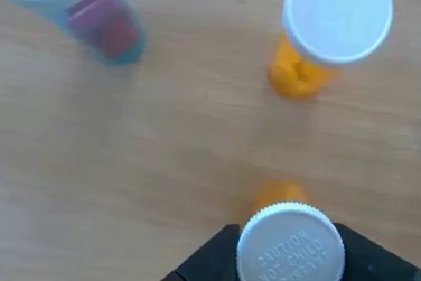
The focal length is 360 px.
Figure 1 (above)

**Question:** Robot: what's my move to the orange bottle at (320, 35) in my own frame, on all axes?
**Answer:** Right 0.5 cm / up 5.7 cm / back 0.4 cm.

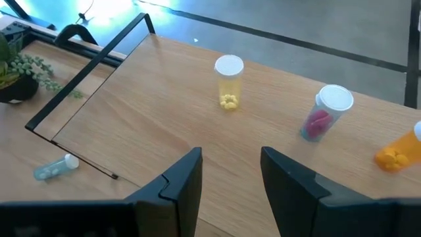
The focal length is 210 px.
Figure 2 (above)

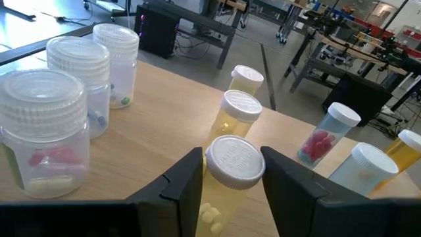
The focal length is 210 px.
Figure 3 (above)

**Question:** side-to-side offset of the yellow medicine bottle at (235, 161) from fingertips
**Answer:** Left 0.2 cm.

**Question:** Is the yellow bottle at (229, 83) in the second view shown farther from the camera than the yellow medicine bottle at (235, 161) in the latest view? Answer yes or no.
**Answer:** Yes.

